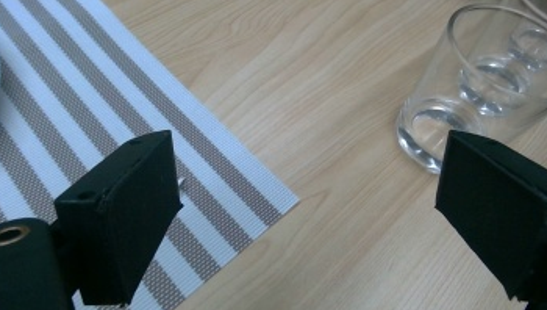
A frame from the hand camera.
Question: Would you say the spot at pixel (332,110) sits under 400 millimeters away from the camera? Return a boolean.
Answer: true

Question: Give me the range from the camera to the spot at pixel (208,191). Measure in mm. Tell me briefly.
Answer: Looks like 206 millimeters.

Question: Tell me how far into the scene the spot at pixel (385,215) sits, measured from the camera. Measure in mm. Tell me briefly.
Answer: Roughly 207 millimeters.

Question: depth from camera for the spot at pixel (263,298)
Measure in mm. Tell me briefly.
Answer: Around 177 millimeters.

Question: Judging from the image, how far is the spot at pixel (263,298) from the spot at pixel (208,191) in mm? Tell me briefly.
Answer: Best guess: 69 millimeters.

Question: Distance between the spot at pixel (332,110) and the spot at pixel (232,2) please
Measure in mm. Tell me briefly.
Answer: Best guess: 142 millimeters.

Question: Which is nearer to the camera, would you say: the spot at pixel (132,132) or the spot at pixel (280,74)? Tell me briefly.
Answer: Closer: the spot at pixel (132,132)

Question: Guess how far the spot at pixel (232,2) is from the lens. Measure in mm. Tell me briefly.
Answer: 306 millimeters or so.

